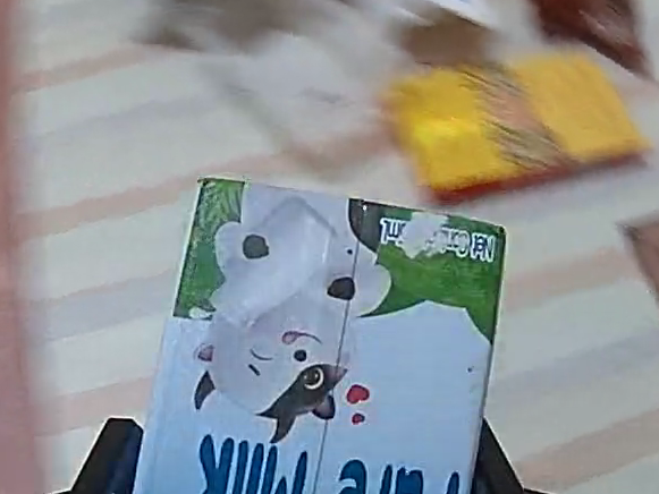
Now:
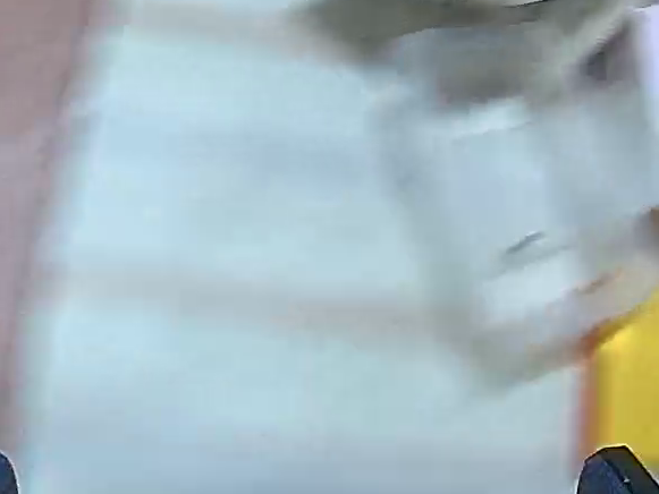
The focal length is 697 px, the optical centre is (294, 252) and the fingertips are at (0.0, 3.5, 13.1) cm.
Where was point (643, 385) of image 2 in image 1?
[444, 137]
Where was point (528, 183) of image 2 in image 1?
[316, 63]
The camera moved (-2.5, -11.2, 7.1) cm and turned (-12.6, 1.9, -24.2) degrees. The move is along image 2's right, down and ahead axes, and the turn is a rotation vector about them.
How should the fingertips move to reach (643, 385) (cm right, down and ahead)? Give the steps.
Same point in image 1: (444, 137)
Lens distortion: noticeable, but triangulation still works here
Without the rotation = (444, 137) rotated by (12.6, -1.9, 24.2) degrees = (496, 50)
Disparity in y = 50 − 385 = -335 px
Pixels from centre = 50 − 252 = -202 px
Depth = (focal length × move down − pixels from centre × move ahead) ÷ disparity = (697 × (-11.2) − (-202) × 7.1) ÷ (-335) = (-7806.4 − (-1434.2)) ÷ (-335) = -6372.2 ÷ (-335) = 19.0 cm
Right of the camera ≈ 10.6 cm
Down from the camera ≈ 4.1 cm
From the fingertips = (right, down, depth) − fingertips = (10.6, 4.1, 19.0) − (0.0, 3.5, 13.1) = (10.6, 0.6, 5.9) cm
Would the fingertips close on that exact spot? no
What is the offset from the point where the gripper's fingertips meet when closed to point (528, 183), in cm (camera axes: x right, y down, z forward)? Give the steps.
Same point in image 1: (316, 63)
Lens distortion: small
Without the rotation = (316, 63) rotated by (12.6, -1.9, 24.2) degrees = (410, -86)
Disparity in y = -86 − 183 = -269 px
Pixels from centre = -86 − 252 = -338 px
Depth = (focal length × move down − pixels from centre × move ahead) ÷ disparity = (697 × (-11.2) − (-338) × 7.1) ÷ (-269) = (-7806.4 − (-2399.8)) ÷ (-269) = -5406.6 ÷ (-269) = 20.1 cm
Right of the camera ≈ 7.0 cm
Down from the camera ≈ -2.1 cm
From the fingertips = (right, down, depth) − fingertips = (7.0, -2.1, 20.1) − (0.0, 3.5, 13.1) = (7.0, -5.6, 7.0) cm
Would the fingertips close on that exact spot? no
